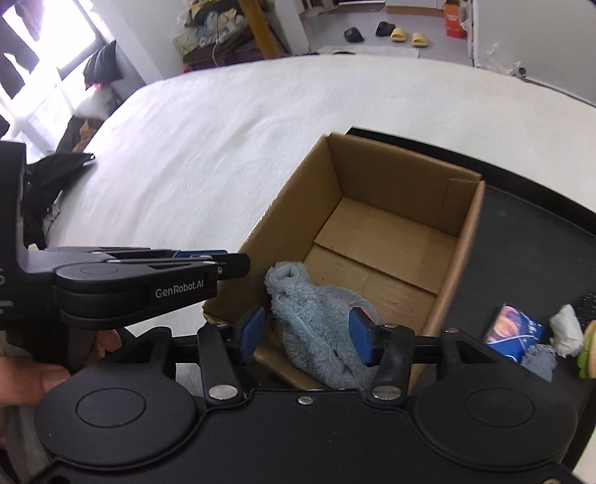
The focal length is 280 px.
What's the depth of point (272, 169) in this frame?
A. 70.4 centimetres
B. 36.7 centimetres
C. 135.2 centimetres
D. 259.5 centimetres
B
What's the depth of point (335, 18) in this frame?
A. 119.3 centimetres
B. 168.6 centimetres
B
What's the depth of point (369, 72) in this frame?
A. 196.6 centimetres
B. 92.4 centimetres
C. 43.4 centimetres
C
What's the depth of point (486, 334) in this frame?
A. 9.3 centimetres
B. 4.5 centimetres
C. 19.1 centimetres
C
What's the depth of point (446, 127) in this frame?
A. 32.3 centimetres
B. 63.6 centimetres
A
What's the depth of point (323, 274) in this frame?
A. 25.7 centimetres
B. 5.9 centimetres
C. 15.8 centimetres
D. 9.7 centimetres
A
